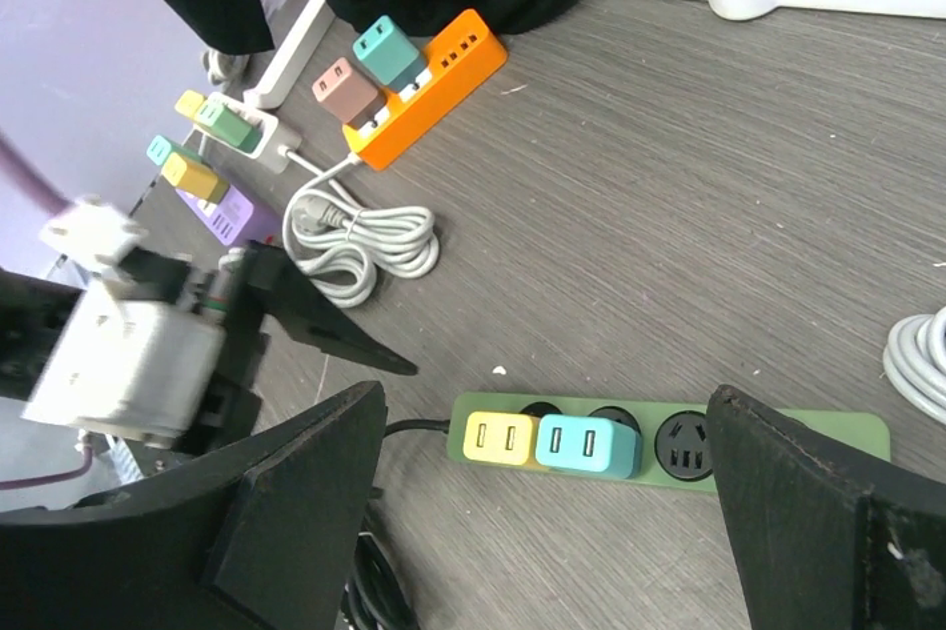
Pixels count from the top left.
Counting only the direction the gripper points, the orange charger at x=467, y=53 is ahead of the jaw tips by 0.395 m.
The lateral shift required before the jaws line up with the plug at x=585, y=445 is 0.019 m to the right.
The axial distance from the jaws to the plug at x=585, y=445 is 0.051 m.
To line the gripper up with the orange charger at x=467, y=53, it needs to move 0.066 m to the left.
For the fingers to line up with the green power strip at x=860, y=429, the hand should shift 0.157 m to the right.
